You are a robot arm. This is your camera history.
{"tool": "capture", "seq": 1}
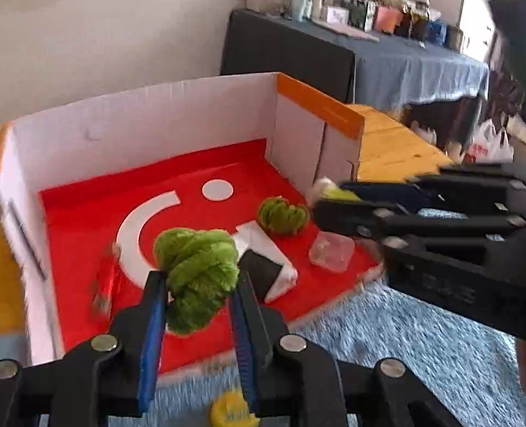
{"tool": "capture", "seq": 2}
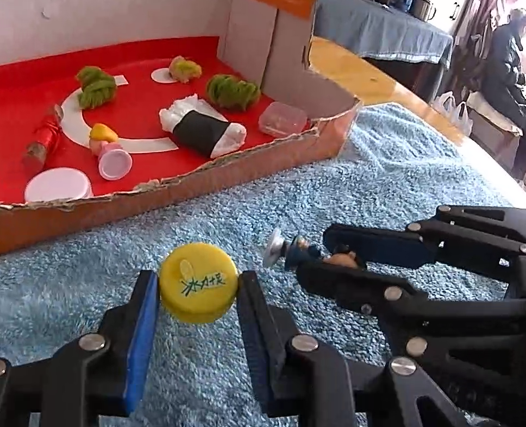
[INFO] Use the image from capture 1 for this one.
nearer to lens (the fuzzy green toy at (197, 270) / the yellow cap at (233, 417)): the fuzzy green toy
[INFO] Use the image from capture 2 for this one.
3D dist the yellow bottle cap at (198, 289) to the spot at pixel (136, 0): 30 cm
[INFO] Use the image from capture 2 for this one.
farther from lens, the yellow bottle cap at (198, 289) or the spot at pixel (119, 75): the spot at pixel (119, 75)
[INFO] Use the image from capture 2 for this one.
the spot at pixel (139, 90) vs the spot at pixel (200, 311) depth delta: 17 cm
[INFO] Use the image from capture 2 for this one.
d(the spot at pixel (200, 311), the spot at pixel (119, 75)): 28 cm
